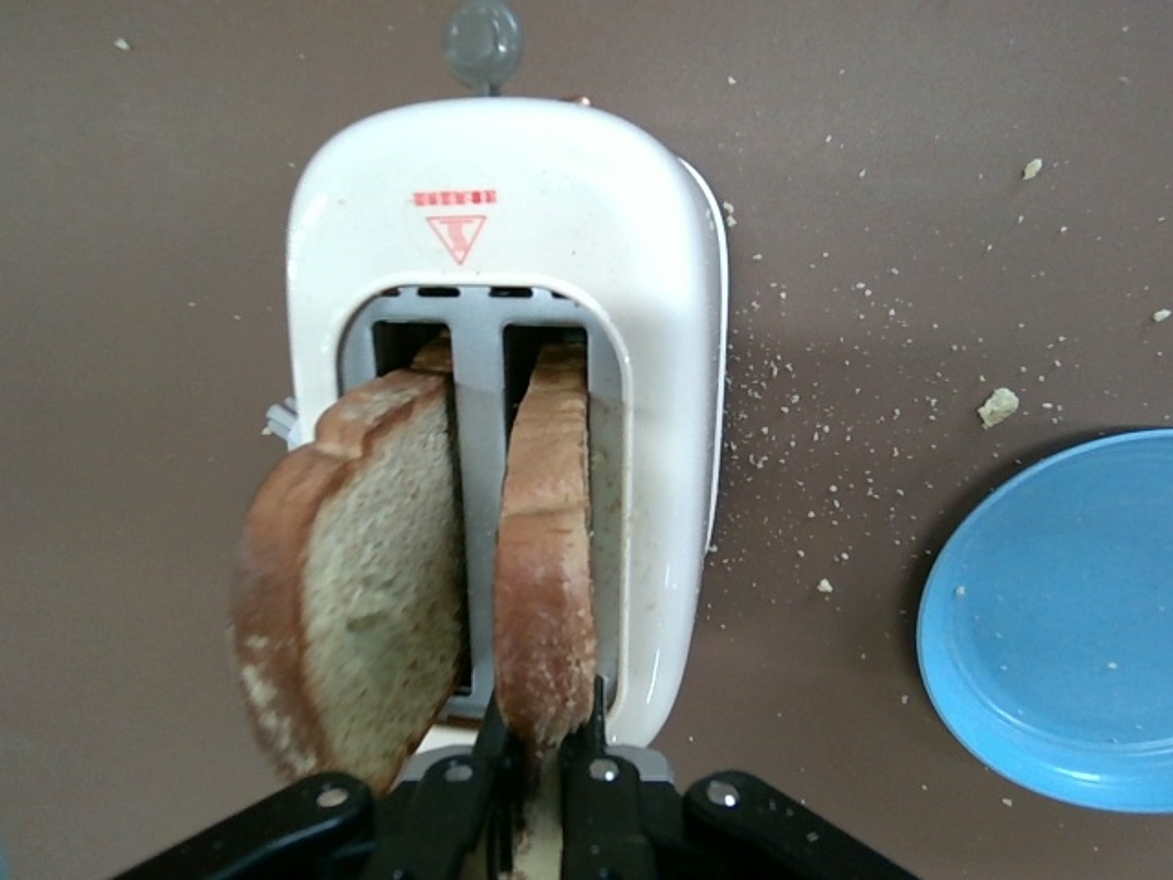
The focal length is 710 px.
Query: Determine the physical width of the bread slice at <548, 552>. Reply in plain English.
Result: The span of the bread slice at <548, 552> from edge to edge is 0.018 metres.
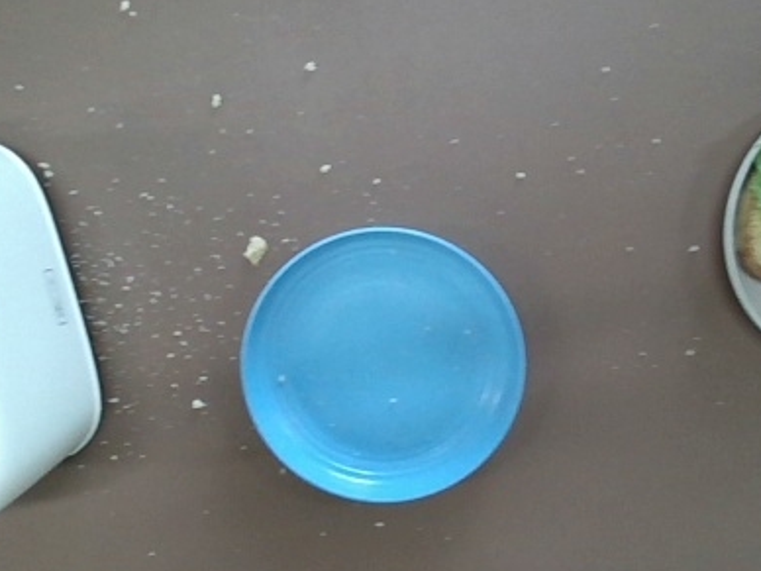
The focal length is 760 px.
Query: Determine the physical width of the blue plate at <383, 362>. Reply in plain English.
Result: The span of the blue plate at <383, 362> from edge to edge is 0.201 metres.
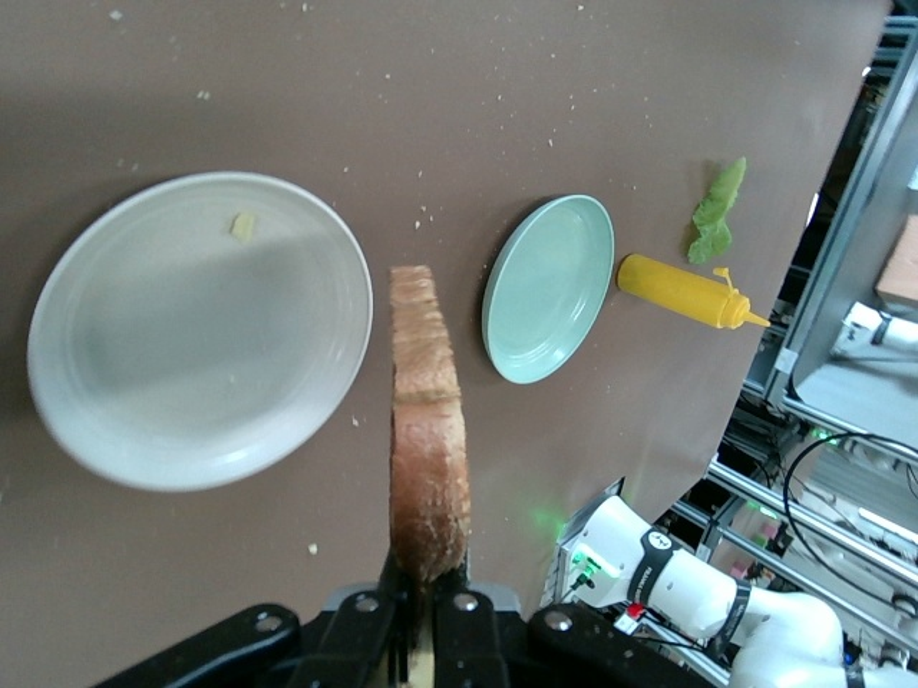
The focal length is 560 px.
Query: Determine the physical width of the plate at <171, 374>. Reply in plain English.
Result: The span of the plate at <171, 374> from edge to edge is 0.198 metres.
